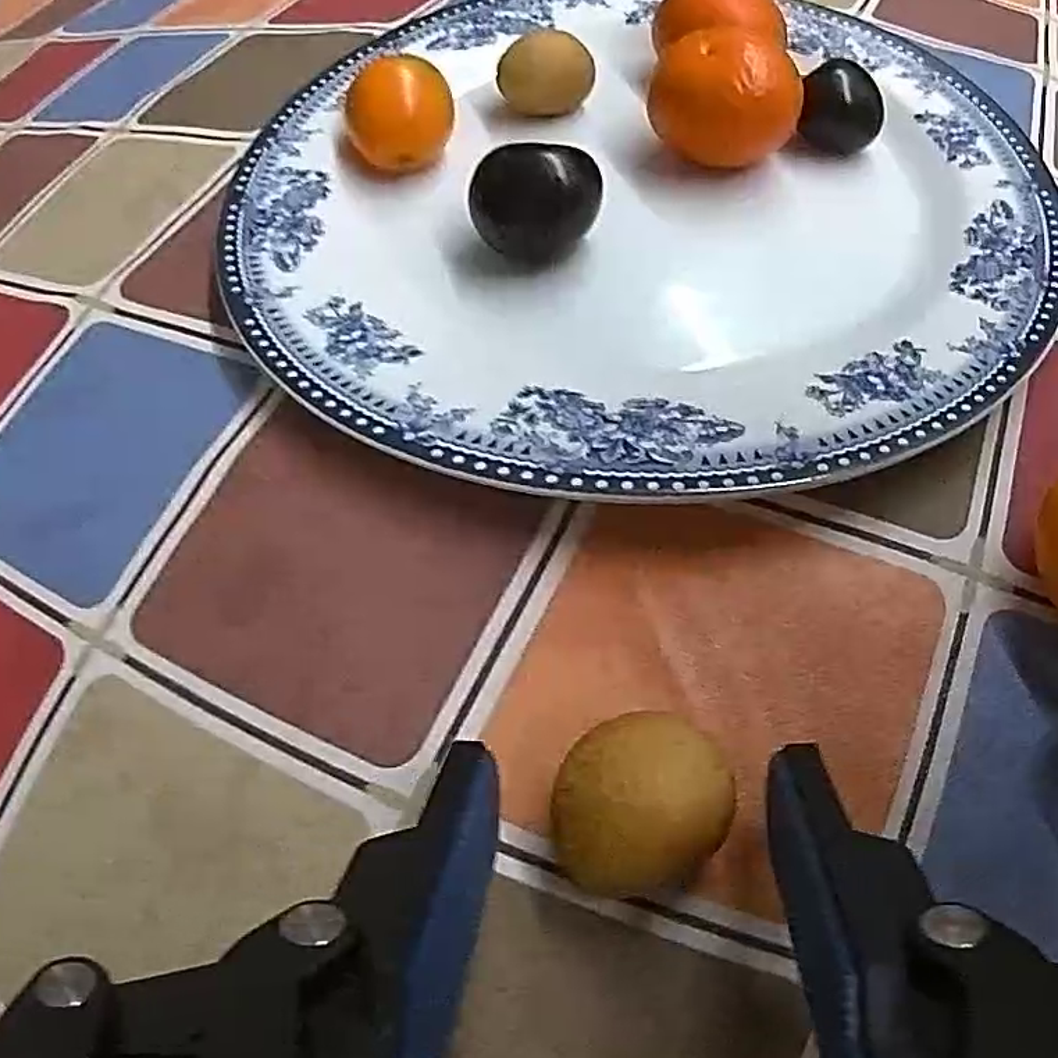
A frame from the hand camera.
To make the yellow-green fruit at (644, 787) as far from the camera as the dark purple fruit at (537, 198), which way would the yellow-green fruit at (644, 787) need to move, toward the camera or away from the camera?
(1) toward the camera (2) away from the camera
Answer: (2) away from the camera
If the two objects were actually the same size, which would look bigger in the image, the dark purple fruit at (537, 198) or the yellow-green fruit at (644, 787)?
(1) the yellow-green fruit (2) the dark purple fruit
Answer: (1) the yellow-green fruit
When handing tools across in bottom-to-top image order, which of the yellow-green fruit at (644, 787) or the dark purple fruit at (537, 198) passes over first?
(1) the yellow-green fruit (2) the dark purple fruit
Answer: (1) the yellow-green fruit
